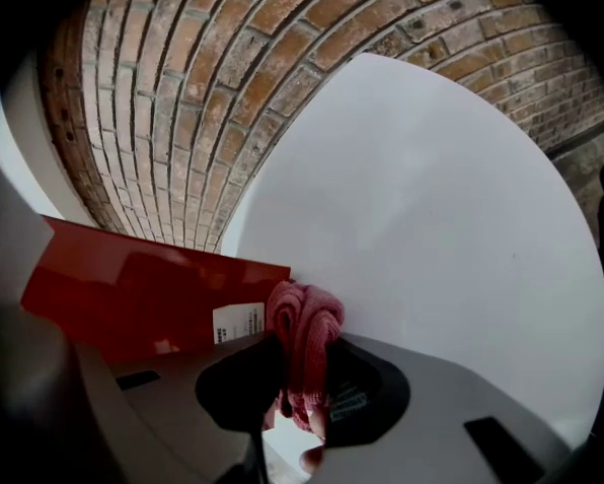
[request] Give the pixel coordinates of a white label.
[reply] [238, 322]
[request] Locate the cloth with one point.
[reply] [307, 318]
